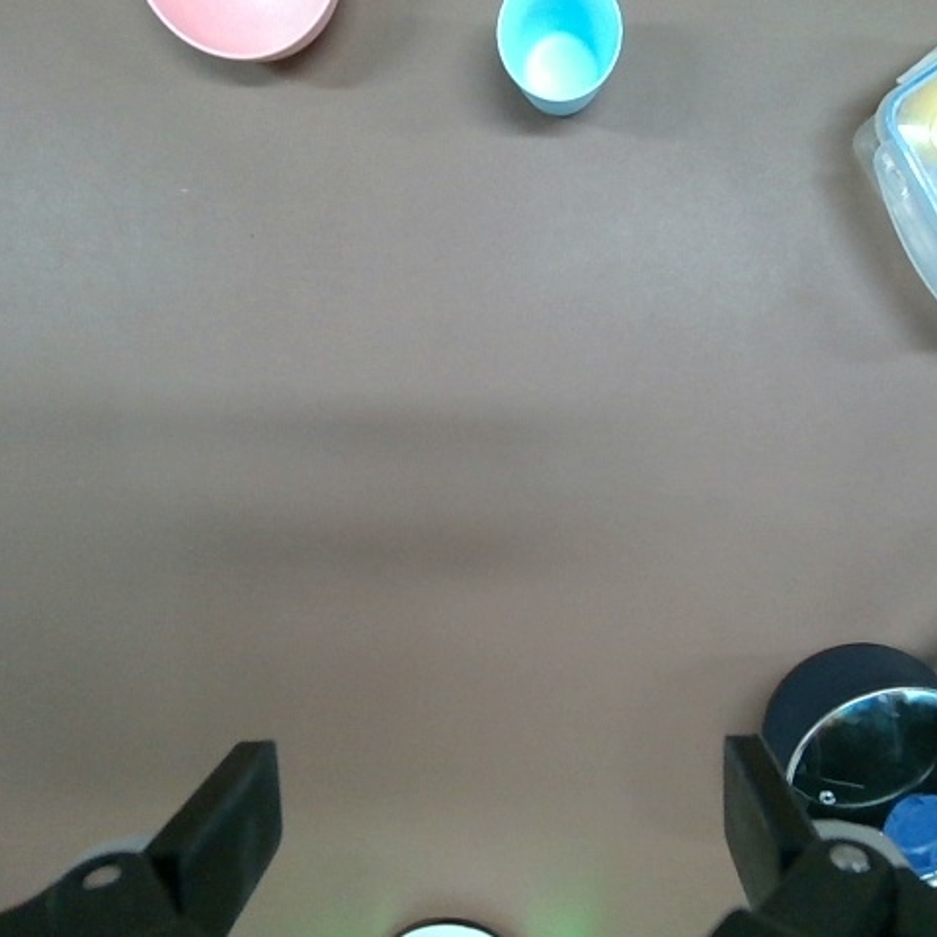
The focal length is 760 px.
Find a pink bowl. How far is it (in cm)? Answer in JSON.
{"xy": [244, 30], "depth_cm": 51.3}
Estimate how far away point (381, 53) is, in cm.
53.4
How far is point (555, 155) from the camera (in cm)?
54.6
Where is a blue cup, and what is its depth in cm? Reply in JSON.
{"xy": [557, 43], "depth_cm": 52.0}
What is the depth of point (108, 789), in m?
0.66
